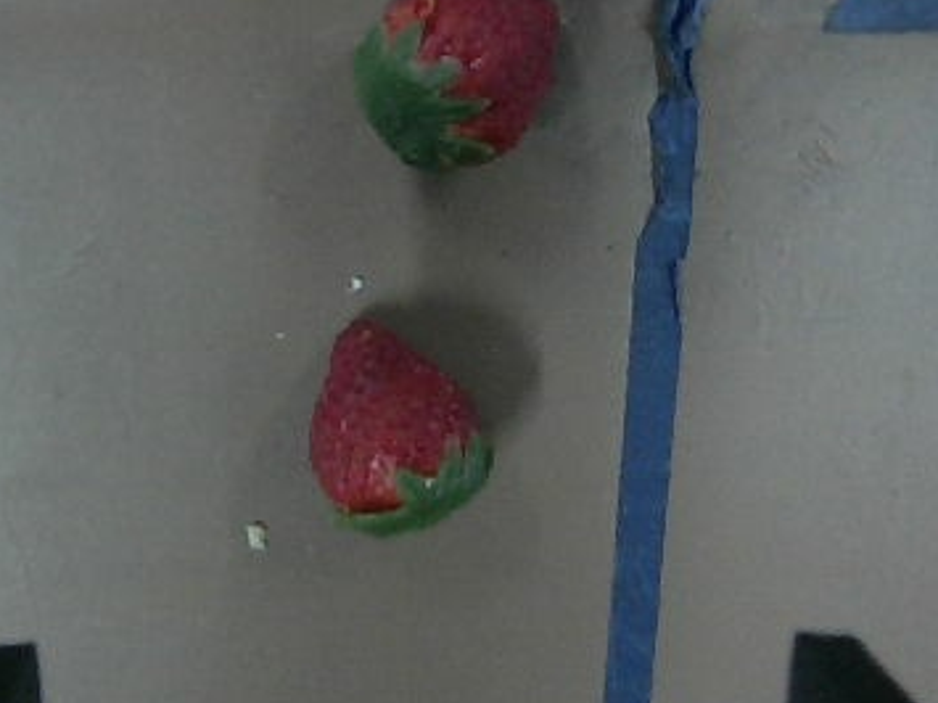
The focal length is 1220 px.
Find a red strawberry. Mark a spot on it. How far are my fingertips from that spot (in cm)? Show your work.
Where the fingertips would meet: at (410, 675), depth ~ 16.0 cm
Red strawberry: at (402, 461), depth ~ 20.9 cm
Ahead = object depth - fingertip depth = 20.9 - 16.0 = 4.9 cm
Right of the fingertips ~ 0.2 cm
Down from the fingertips ~ -1.8 cm
Distance = sqrt(ahead**2 + right**2 + down**2) = sqrt(4.9**2 + 0.2**2 + (-1.8)**2) = 5.2 cm
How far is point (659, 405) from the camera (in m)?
0.241
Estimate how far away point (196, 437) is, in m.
0.238
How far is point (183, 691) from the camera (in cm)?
25.1
